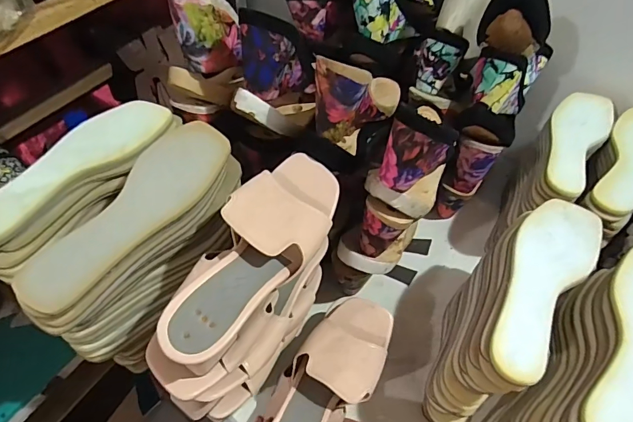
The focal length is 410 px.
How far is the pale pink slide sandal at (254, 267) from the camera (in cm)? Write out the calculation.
Opposite edges: (314, 161), (194, 374)
Physical span ≈ 23.0 cm
Apparent span = sqrt((314 - 194)^2 + (374 - 161)^2) = 244 px
Depth = focal length * physical span / apparent span = 410 * 23.0 / 244 = 38.6 cm
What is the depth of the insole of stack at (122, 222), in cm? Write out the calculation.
Opposite edges: (32, 308), (219, 131)
Physical span ≈ 24.7 cm
Apparent span = sqrt((219 - 32)^2 + (308 - 131)^2) = 257 px
Depth = focal length * physical span / apparent span = 410 * 24.7 / 257 = 39.4 cm
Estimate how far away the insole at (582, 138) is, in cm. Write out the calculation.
Opposite edges: (599, 95), (554, 191)
Physical span ≈ 15.4 cm
Apparent span = sqrt((599 - 554)^2 + (191 - 95)^2) = 106 px
Depth = focal length * physical span / apparent span = 410 * 15.4 / 106 = 59.6 cm
